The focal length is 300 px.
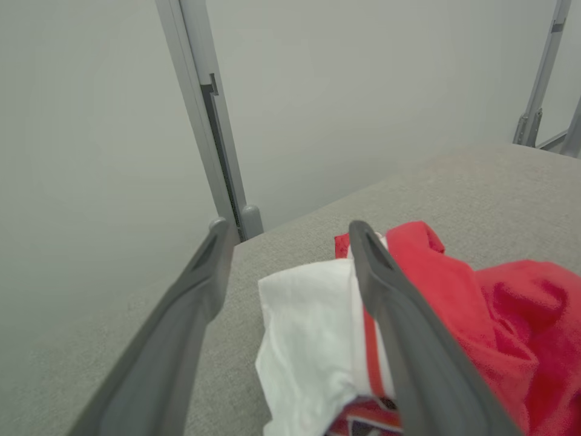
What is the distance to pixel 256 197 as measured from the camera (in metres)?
0.598

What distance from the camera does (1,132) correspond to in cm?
36.4

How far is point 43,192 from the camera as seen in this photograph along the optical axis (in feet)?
1.365

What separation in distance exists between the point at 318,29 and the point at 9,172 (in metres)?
0.507

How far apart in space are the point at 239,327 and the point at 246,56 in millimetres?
415

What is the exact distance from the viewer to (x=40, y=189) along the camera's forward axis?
1.356 feet

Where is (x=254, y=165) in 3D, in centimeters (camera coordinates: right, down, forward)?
(-6.7, -9.9, 56.2)

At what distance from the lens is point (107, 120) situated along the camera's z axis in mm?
416

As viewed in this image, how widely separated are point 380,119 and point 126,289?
0.620 metres

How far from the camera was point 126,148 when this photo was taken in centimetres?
44.3

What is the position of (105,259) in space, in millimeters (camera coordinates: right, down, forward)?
(-309, 70, 503)

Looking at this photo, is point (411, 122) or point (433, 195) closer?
point (433, 195)

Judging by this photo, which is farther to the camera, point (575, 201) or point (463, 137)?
point (463, 137)

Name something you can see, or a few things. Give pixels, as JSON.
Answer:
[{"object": "white panel", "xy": [307, 327]}]

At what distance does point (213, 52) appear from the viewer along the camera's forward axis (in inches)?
17.36

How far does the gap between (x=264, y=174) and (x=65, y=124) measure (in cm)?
31.8

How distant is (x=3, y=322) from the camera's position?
1.531 feet

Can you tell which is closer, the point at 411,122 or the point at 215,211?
the point at 215,211
